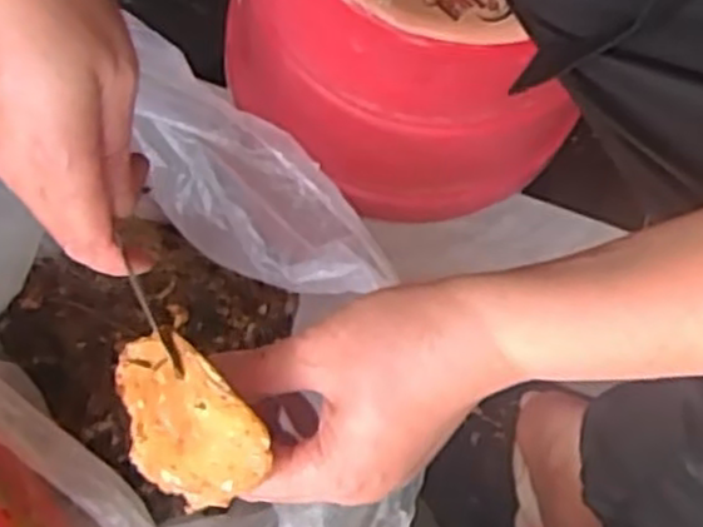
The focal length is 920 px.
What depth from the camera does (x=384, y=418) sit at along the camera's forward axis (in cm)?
33.6

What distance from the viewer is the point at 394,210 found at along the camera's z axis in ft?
2.504

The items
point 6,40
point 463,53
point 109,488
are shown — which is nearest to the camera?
point 6,40

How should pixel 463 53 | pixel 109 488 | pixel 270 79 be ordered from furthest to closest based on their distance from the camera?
pixel 270 79 > pixel 463 53 > pixel 109 488

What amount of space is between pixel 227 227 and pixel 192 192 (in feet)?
0.112

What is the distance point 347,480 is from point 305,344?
0.053 metres

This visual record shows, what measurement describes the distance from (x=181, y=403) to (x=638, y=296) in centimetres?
16.8

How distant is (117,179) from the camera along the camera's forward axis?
35.9cm

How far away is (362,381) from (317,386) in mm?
20

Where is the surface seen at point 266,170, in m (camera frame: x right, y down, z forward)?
(-0.059, -0.063, 0.627)

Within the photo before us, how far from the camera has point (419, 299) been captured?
1.120ft

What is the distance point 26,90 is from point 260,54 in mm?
380

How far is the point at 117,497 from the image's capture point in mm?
470

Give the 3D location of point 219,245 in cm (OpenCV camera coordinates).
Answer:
(-9.2, -1.2, 63.0)

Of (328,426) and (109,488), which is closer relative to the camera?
(328,426)

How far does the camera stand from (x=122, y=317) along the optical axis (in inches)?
26.43

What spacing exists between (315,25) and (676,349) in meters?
0.350

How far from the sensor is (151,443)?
362 millimetres

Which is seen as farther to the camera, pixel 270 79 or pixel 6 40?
pixel 270 79

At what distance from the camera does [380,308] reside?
34.3 centimetres

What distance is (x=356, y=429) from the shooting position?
34.1 cm

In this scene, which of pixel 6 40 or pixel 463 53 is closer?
pixel 6 40

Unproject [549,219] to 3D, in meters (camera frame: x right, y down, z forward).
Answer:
(0.163, -0.036, 0.810)
